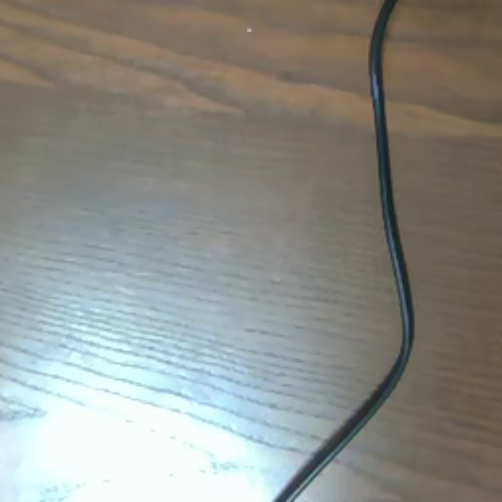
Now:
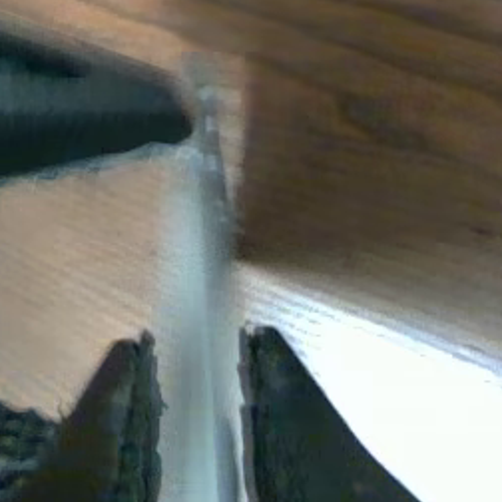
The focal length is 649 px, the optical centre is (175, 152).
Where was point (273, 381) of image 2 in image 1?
on the gripper
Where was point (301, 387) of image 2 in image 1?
on the gripper
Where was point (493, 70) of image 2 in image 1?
out of view
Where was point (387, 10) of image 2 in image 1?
out of view
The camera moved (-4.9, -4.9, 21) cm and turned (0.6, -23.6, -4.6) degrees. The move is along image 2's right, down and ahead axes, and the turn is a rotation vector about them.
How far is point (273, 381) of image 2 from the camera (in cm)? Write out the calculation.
Same point in image 1: it moves with the camera, so can't triangulate
Depth ≈ 7.5 cm
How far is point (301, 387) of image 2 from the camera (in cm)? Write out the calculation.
Same point in image 1: it moves with the camera, so can't triangulate
Depth ≈ 7.4 cm
